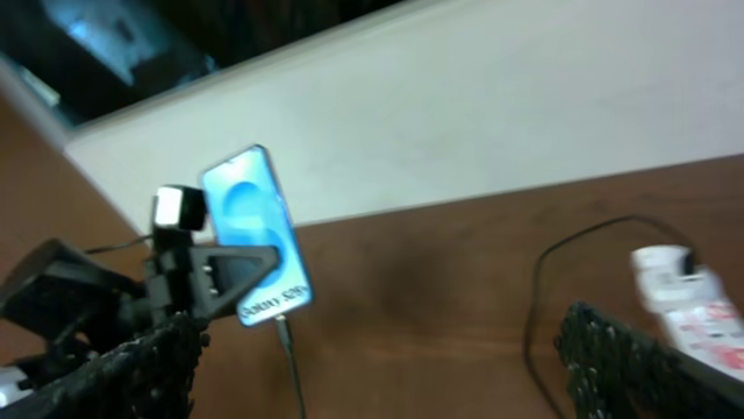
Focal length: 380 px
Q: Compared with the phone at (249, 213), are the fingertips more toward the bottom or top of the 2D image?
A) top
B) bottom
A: B)
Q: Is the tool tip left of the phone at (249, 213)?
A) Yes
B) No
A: B)
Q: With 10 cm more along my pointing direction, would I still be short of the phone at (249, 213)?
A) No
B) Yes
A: B)
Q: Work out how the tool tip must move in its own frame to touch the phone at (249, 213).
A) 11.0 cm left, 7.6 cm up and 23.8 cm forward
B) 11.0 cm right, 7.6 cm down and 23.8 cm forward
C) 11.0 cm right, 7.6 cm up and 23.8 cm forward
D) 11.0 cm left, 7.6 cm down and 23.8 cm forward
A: D)
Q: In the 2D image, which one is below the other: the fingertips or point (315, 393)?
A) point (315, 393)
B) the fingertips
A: A)
